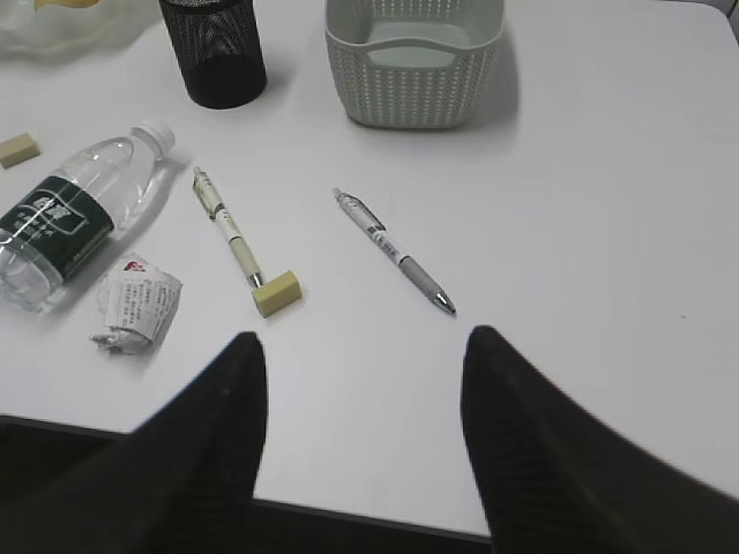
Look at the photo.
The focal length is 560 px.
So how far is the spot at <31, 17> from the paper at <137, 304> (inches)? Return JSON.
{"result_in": 14.9}
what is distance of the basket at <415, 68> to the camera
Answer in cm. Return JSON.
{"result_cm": 44.0}
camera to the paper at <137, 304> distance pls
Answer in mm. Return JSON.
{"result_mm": 369}
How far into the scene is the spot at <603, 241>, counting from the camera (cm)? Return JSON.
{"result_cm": 42.8}
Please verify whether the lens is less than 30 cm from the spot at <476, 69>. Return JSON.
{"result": false}
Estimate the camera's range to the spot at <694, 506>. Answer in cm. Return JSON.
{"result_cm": 6.2}
